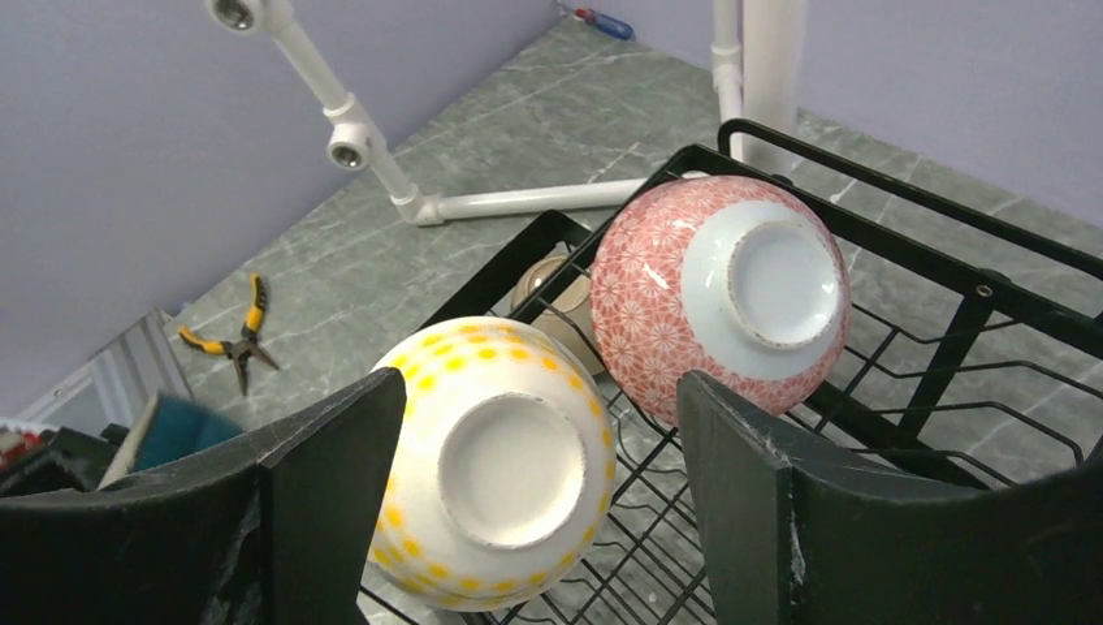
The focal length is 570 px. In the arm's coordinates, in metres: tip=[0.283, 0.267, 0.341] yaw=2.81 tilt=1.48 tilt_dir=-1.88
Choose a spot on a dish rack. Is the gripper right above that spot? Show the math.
Dish rack: pixel (637, 582)
Spot straight below the gripper: (596, 470)
Error right in the image ≈ -0.022 m (measured parallel to the ground, though from here the point appears right of the landing spot)
Error up in the image ≈ 0.002 m
Image right, in the arm's axes = (cos(yaw), sin(yaw)) = (cos(2.81), sin(2.81)) = (-0.946, 0.326)
Image up, in the arm's axes = (-sin(yaw), cos(yaw)) = (-0.326, -0.946)
Move = error right * image right + error up * image up = -0.022 * (-0.946, 0.326) + 0.002 * (-0.326, -0.946) = (0.020, -0.009) m
Goal = tip + move = (0.283, 0.267) + (0.020, -0.009) = (0.303, 0.258) m
Distance to move = sqrt(0.020^2 + (-0.009)^2) = 0.022 m
Lined up (within 0.02 m)? 0.022 >= 0.02, so no
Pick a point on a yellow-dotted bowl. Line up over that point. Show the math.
Yellow-dotted bowl: pixel (500, 485)
Spot straight below the gripper: (596, 470)
Error right in the image ≈ -0.031 m
Error up in the image ≈ -0.009 m
Image right, in the arm's axes = (cos(yaw), sin(yaw)) = (cos(2.81), sin(2.81)) = (-0.946, 0.326)
Image up, in the arm's axes = (-sin(yaw), cos(yaw)) = (-0.326, -0.946)
Move = error right * image right + error up * image up = -0.031 * (-0.946, 0.326) + (-0.009) * (-0.326, -0.946) = (0.032, -0.002) m
Goal = tip + move = (0.283, 0.267) + (0.032, -0.002) = (0.315, 0.265) m
Distance to move = sqrt(0.032^2 + (-0.002)^2) = 0.032 m
Lined up before moving (within 0.02 m)? 0.032 >= 0.02, so no
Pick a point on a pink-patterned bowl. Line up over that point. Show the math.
Pink-patterned bowl: pixel (722, 285)
Spot straight below the gripper: (596, 470)
Error right in the image ≈ 0.054 m
Error up in the image ≈ 0.051 m
Image right, in the arm's axes = (cos(yaw), sin(yaw)) = (cos(2.81), sin(2.81)) = (-0.946, 0.326)
Image up, in the arm's axes = (-sin(yaw), cos(yaw)) = (-0.326, -0.946)
Move = error right * image right + error up * image up = 0.054 * (-0.946, 0.326) + 0.051 * (-0.326, -0.946) = (-0.068, -0.031) m
Goal = tip + move = (0.283, 0.267) + (-0.068, -0.031) = (0.215, 0.236) m
Distance to move = sqrt((-0.068)^2 + (-0.031)^2) = 0.075 m
Lined up before moving (within 0.02 m)? 0.075 >= 0.02, so no
